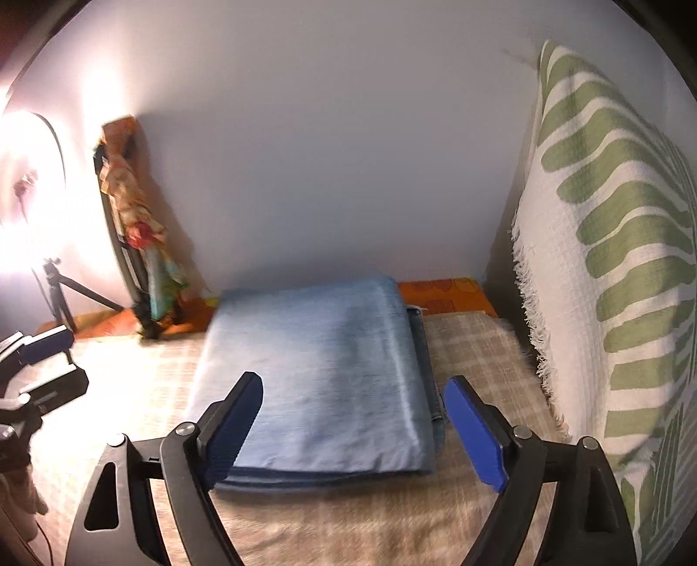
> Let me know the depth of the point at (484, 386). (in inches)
10.5 in
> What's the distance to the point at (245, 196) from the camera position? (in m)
0.302 m
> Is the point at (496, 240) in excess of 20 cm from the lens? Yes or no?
Yes
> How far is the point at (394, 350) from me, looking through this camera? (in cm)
26.6 cm
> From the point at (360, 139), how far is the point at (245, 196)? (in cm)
15.6 cm
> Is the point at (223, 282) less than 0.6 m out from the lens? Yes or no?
Yes
